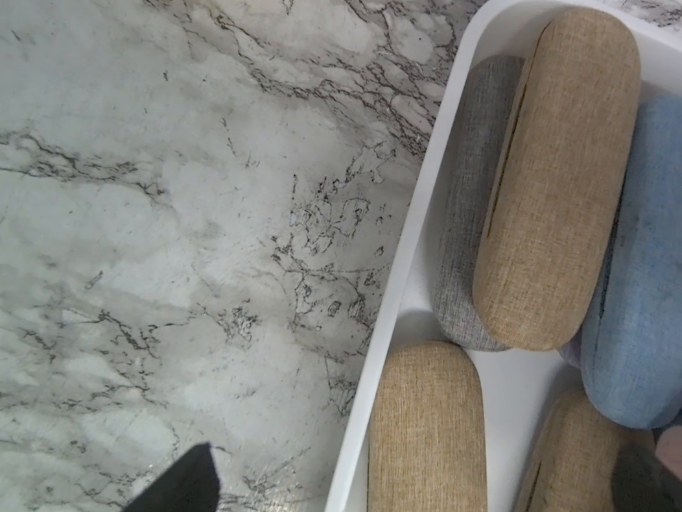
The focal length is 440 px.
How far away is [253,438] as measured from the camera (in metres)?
0.25

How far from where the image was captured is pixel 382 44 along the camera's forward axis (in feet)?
0.86

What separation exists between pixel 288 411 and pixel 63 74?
0.21m

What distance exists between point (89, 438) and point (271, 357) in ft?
0.31

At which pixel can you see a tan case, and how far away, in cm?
[423, 471], 21.0 cm

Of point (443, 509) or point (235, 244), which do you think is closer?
point (443, 509)

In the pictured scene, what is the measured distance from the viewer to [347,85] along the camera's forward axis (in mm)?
261

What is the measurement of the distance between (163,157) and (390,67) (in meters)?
0.14

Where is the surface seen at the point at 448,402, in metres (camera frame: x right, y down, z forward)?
(0.055, 0.068, 0.216)

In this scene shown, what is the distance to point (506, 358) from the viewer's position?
0.25m

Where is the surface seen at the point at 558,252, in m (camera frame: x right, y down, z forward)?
(0.100, -0.001, 0.187)

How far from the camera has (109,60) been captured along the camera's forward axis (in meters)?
0.26

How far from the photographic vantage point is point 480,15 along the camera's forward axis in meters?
0.20

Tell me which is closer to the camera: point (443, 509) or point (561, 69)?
point (561, 69)

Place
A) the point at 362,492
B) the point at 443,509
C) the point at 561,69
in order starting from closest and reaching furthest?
the point at 561,69, the point at 443,509, the point at 362,492

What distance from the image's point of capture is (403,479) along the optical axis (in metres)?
0.21

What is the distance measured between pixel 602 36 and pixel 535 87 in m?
0.04

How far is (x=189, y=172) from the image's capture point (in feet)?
0.83
